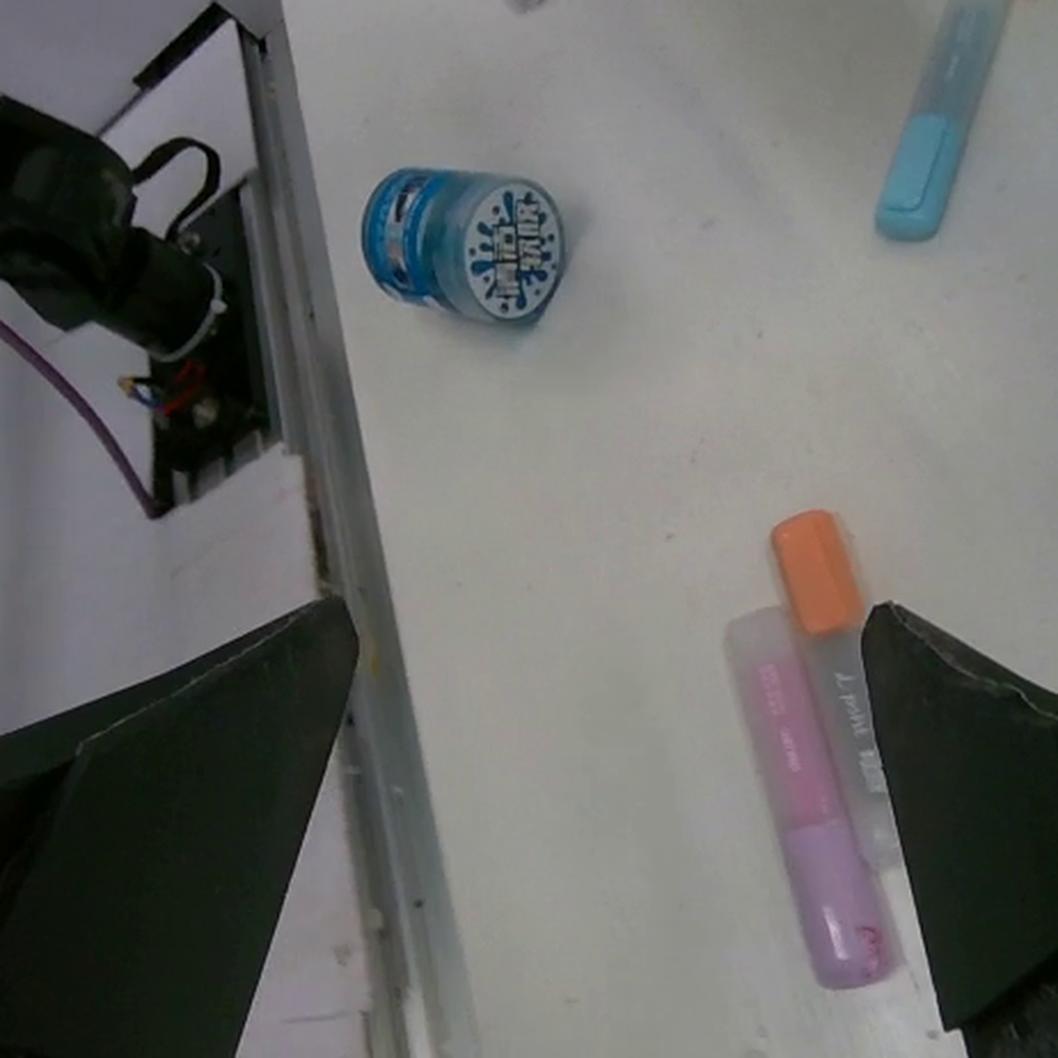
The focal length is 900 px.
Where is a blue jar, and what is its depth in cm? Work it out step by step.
Pixel: (466, 243)
Opposite edges: (363, 230), (563, 258)
Apparent size = √((563 - 363)² + (258 - 230)²) = 202 px
True size ≈ 9.2 cm
Distance from the camera = focal length × true size / apparent size = 900 × 9.2 / 202 = 41.0 cm
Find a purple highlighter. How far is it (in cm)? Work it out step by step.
Pixel: (846, 933)
Opposite edges: (760, 612), (861, 986)
Apparent size = √((861 - 760)² + (986 - 612)²) = 387 px
True size ≈ 11.7 cm
Distance from the camera = focal length × true size / apparent size = 900 × 11.7 / 387 = 27.2 cm
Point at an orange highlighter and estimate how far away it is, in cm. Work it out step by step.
Pixel: (811, 553)
Opposite edges: (802, 513), (893, 863)
Apparent size = √((893 - 802)² + (863 - 513)²) = 362 px
True size ≈ 11.4 cm
Distance from the camera = focal length × true size / apparent size = 900 × 11.4 / 362 = 28.3 cm
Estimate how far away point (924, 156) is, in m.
0.330
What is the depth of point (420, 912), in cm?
35.0
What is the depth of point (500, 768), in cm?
35.1
